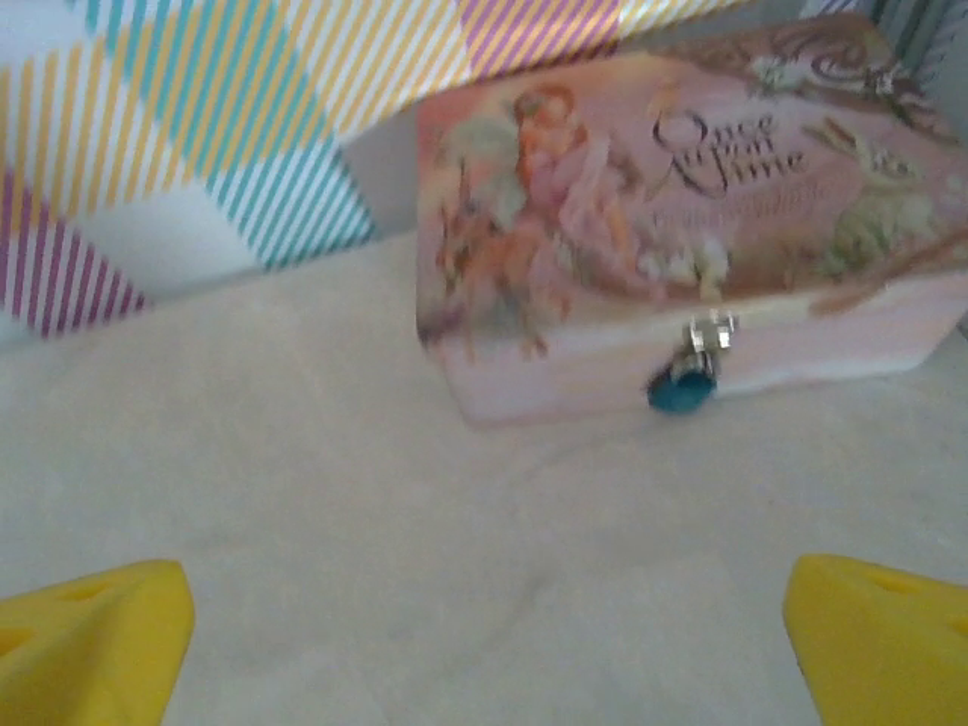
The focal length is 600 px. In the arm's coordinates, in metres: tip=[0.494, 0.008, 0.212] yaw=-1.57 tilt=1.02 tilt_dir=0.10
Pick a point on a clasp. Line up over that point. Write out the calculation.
Clasp: pixel (708, 336)
Where the gripper would land: (563, 680)
Offset right in the image ≈ 0.075 m
Offset up in the image ≈ 0.121 m
Image right, in the arm's axes = (cos(yaw), sin(yaw)) = (cos(-1.57), sin(-1.57)) = (0.001, -1.000)
Image up, in the arm's axes = (-sin(yaw), cos(yaw)) = (1.000, 0.001)
Move = offset right × image right + offset up × image up = 0.075 × (0.001, -1.000) + 0.121 × (1.000, 0.001) = (0.121, -0.075) m
Goal = tip + move = (0.494, 0.008) + (0.121, -0.075) = (0.615, -0.067) m
Distance to move = √(0.121² + (-0.075)²) = 0.142 m
Lined up before moving (within 0.02 m)? 0.142 ≥ 0.02, so no
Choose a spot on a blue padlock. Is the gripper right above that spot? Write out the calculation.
Blue padlock: pixel (682, 389)
Where the gripper would land: (563, 680)
Offset right in the image ≈ 0.068 m
Offset up in the image ≈ 0.117 m
Image right, in the arm's axes = (cos(yaw), sin(yaw)) = (cos(-1.57), sin(-1.57)) = (0.001, -1.000)
Image up, in the arm's axes = (-sin(yaw), cos(yaw)) = (1.000, 0.001)
Move = offset right × image right + offset up × image up = 0.068 × (0.001, -1.000) + 0.117 × (1.000, 0.001) = (0.117, -0.068) m
Goal = tip + move = (0.494, 0.008) + (0.117, -0.068) = (0.611, -0.060) m
Distance to move = √(0.117² + (-0.068)²) = 0.135 m
Lined up (within 0.02 m)? 0.135 ≥ 0.02, so no
